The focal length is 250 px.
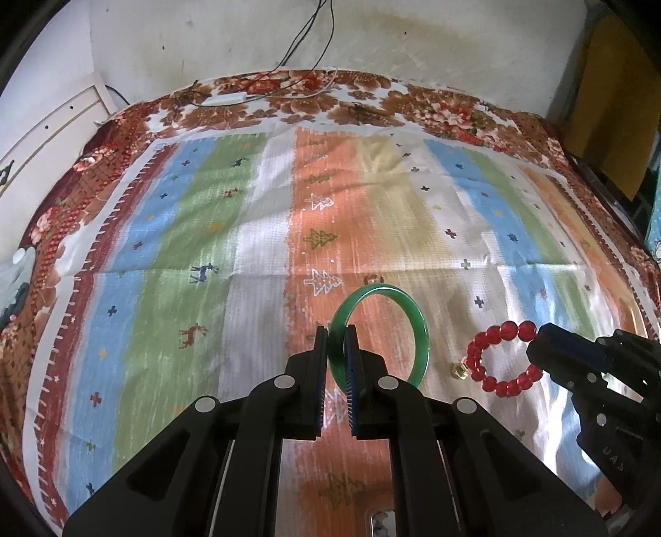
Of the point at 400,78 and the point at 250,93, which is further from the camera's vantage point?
the point at 400,78

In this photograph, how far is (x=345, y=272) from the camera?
0.294m

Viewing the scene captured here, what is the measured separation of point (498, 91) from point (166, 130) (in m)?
1.251

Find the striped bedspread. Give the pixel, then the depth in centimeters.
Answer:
[256,248], 30.2 centimeters

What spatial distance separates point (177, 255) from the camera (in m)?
0.283

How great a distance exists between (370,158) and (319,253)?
0.262 metres

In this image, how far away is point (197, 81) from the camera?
2.060ft

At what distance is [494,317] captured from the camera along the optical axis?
10.52 inches

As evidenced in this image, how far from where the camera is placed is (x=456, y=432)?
0.185ft

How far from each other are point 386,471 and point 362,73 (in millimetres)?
1002

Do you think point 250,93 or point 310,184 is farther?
point 250,93

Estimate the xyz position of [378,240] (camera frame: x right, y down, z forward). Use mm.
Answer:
(56, -43, 326)

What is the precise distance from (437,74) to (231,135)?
0.801m

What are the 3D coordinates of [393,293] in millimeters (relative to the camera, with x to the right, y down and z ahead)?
(34, 12, 144)

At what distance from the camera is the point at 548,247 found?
1.196 ft

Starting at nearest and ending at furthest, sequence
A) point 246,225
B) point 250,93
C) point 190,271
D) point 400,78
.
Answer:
1. point 190,271
2. point 246,225
3. point 250,93
4. point 400,78

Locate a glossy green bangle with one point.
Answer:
[419,339]

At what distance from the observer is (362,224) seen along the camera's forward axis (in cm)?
34.3

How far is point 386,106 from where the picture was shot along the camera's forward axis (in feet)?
2.088
